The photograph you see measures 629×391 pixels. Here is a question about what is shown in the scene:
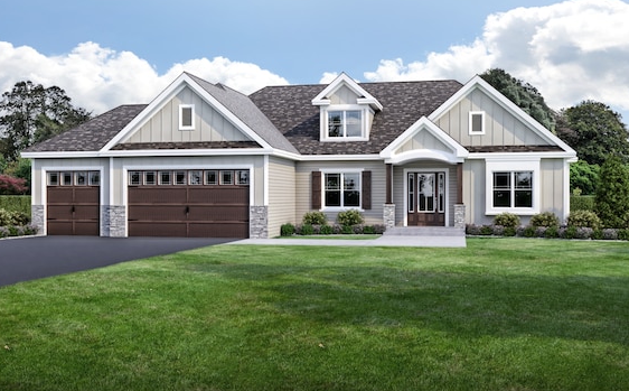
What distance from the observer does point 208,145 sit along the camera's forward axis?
78.8 ft

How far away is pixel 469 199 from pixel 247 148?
890 cm

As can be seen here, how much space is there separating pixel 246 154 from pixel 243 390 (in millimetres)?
17760

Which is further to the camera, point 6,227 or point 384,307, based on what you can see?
point 6,227

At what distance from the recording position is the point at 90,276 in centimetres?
1240

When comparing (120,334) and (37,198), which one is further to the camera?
(37,198)

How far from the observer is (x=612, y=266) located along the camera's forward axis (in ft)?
46.9

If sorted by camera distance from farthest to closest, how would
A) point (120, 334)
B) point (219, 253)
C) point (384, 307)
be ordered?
point (219, 253)
point (384, 307)
point (120, 334)

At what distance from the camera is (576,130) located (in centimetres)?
5600

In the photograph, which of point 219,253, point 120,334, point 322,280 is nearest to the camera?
point 120,334

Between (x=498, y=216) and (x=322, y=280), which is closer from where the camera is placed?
(x=322, y=280)

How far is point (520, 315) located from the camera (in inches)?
350

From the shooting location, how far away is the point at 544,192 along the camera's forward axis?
25279 mm

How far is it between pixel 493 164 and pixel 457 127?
6.90ft

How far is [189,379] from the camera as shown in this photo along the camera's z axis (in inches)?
246

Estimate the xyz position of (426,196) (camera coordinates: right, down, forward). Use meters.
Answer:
(4.45, 0.04, 26.19)

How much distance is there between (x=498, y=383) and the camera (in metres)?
6.16

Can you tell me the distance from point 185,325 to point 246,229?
15.4 metres

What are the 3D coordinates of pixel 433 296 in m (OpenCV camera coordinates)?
(1.83, 1.55, 10.19)

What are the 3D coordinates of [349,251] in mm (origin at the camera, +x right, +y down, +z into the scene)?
(935, 1486, 17561)

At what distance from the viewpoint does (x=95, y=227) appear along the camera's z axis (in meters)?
25.5

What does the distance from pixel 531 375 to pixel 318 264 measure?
315 inches

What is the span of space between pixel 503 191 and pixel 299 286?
53.5 ft
